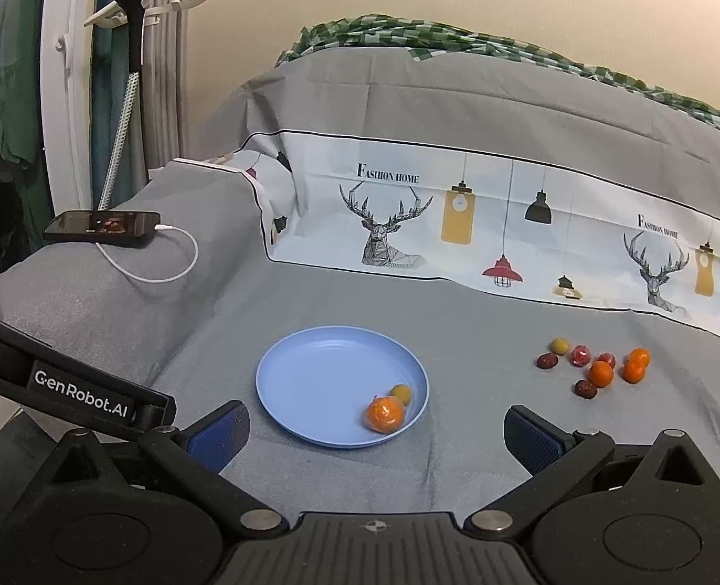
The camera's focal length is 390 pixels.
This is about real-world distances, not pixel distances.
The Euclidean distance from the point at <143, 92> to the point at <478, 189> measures 83 cm.
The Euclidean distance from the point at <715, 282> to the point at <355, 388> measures 87 cm.
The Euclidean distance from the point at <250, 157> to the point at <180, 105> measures 50 cm.
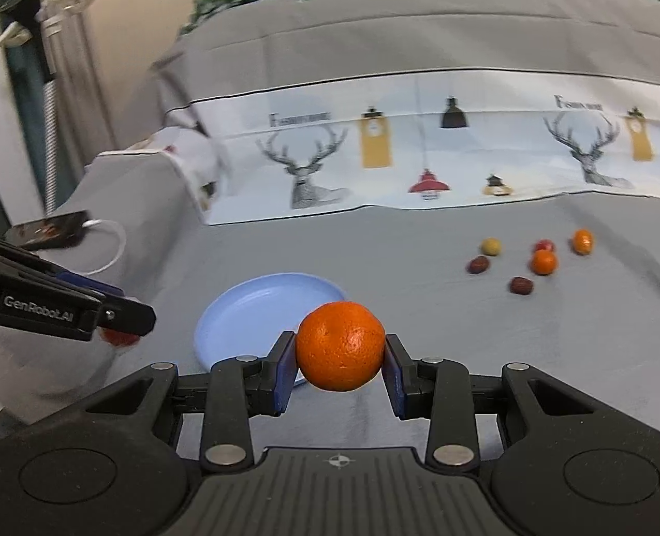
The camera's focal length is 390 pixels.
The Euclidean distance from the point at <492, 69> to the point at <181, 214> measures 68 cm.
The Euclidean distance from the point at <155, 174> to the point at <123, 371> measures 35 cm.
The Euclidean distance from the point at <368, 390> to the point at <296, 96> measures 63 cm.
